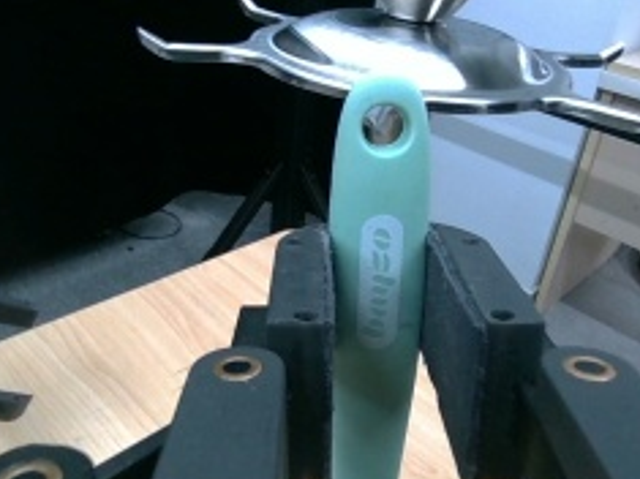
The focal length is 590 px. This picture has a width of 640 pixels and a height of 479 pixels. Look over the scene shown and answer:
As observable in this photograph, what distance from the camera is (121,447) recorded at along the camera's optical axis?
0.504 meters

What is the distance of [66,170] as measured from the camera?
1.597 metres

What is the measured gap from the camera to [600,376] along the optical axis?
0.222ft

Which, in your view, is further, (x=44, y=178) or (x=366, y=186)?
(x=44, y=178)

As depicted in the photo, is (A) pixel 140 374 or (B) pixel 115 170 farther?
(B) pixel 115 170

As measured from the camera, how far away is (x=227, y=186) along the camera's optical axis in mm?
2064

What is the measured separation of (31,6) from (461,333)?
60.53 inches

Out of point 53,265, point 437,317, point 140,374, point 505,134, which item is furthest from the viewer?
point 53,265

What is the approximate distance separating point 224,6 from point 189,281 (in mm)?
1251

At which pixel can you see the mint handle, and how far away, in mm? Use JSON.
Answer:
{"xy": [377, 319], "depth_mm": 107}

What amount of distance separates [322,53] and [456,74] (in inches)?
1.25

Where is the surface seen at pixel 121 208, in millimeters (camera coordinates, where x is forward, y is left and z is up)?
(1784, 598, 94)

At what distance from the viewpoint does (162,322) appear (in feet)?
2.125

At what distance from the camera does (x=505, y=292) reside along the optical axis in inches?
3.20

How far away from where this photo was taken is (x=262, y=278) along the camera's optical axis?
0.732 metres

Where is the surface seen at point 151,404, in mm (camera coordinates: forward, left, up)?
(547, 156, -152)

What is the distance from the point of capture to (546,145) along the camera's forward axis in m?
1.477

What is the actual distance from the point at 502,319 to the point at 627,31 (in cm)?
150.0
